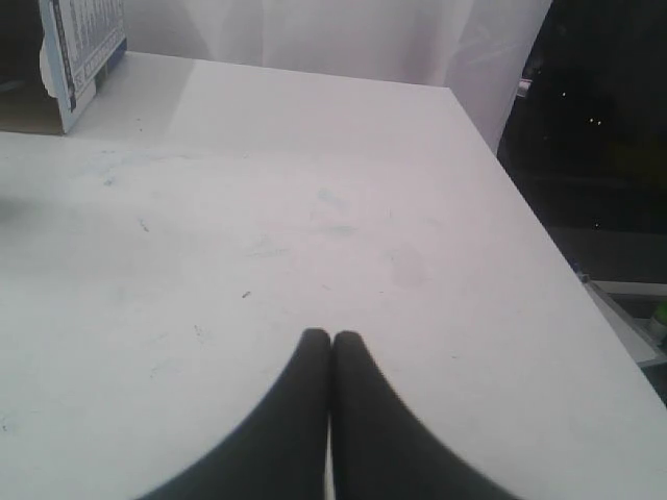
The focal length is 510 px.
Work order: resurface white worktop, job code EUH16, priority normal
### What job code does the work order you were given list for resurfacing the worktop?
EUH16

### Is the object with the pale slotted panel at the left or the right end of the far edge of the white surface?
It is at the left end of the far edge of the white surface.

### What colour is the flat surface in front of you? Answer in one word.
White

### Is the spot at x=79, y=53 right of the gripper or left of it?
Left, I think.

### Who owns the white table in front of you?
I can't tell who owns the table from this photo.

